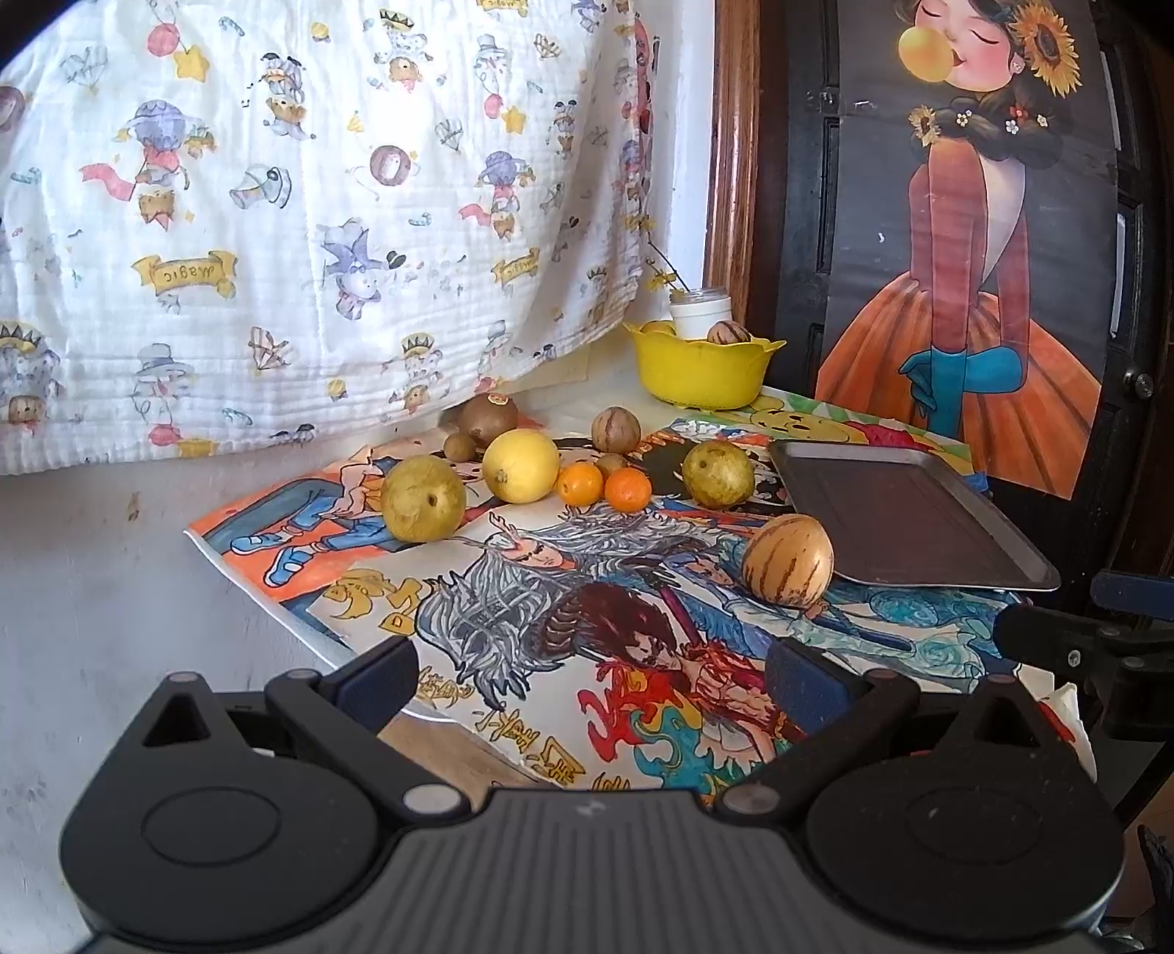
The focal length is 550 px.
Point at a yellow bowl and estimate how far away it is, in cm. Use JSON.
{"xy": [706, 376], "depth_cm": 64.8}
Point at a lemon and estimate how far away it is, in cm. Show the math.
Pixel: (519, 465)
Edge pixels: (482, 466), (559, 466)
Span in pixels = 559 - 482 = 77 px
Actual span ≈ 5.4 cm
Distance = focal length · actual span / span in pixels = 550 · 5.4 / 77 = 38.6 cm
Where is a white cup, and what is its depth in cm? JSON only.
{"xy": [695, 312], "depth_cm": 64.3}
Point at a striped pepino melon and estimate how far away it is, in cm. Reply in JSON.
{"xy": [789, 561], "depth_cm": 27.4}
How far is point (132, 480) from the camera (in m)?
0.27
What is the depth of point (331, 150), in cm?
28.4
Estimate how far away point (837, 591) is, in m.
0.30
